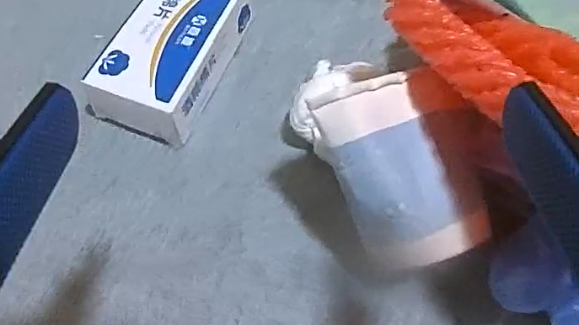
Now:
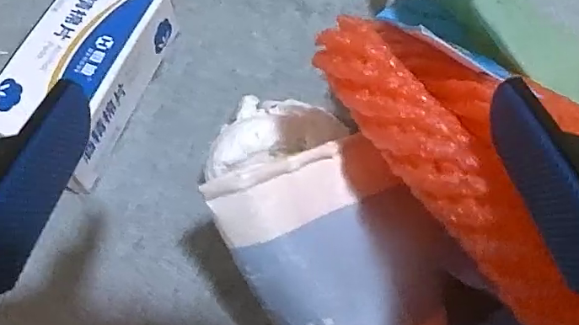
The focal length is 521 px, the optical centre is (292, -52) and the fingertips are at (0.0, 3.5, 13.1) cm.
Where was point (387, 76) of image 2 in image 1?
[441, 17]
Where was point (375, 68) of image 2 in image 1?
[432, 11]
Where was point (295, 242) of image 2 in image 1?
[377, 141]
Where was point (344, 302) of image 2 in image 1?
[413, 192]
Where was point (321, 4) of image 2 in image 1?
out of view
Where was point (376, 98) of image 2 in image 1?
[433, 31]
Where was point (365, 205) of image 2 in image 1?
[426, 119]
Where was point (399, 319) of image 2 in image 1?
[454, 209]
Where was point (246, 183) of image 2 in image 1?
[342, 95]
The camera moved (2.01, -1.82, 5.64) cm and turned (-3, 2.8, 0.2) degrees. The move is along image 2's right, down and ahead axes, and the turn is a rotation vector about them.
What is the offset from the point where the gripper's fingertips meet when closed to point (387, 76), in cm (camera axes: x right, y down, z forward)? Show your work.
In image 1: (441, 17)
Lens distortion: small
Corrected for the turn = (441, 17) rotated by (3, -2.8, -0.2) degrees = (413, -12)
Shift in y = -12 - 76 = -88 px
Pixels from centre = -12 - (-52) = 40 px
Depth = (focal length · move down - pixels from centre · move ahead) / shift = (521 · (-1.82) - 40 · 5.64) / (-88) = (-948.22 - 225.6) / (-88) = -1173.82 / (-88) = 13.3 cm
Right of the camera ≈ 2.5 cm
Down from the camera ≈ 3.4 cm
From the fingertips = (right, down, depth) - fingertips = (2.5, 3.4, 13.3) - (0.0, 3.5, 13.1) = (2.5, -0.1, 0.2) cm
Between the fingers? maybe
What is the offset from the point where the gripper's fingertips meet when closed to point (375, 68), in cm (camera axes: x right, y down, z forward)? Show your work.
In image 1: (432, 11)
Lens distortion: small
Corrected for the turn = (432, 11) rotated by (3, -2.8, -0.2) degrees = (405, -18)
Shift in y = -18 - 68 = -86 px
Pixels from centre = -18 - (-52) = 34 px
Depth = (focal length · move down - pixels from centre · move ahead) / shift = (521 · (-1.82) - 34 · 5.64) / (-86) = (-948.22 - 191.76) / (-86) = -1139.98 / (-86) = 13.3 cm
Right of the camera ≈ 2.2 cm
Down from the camera ≈ 3.2 cm
From the fingertips = (right, down, depth) - fingertips = (2.2, 3.2, 13.3) - (0.0, 3.5, 13.1) = (2.2, -0.3, 0.2) cm
Between the fingers? maybe
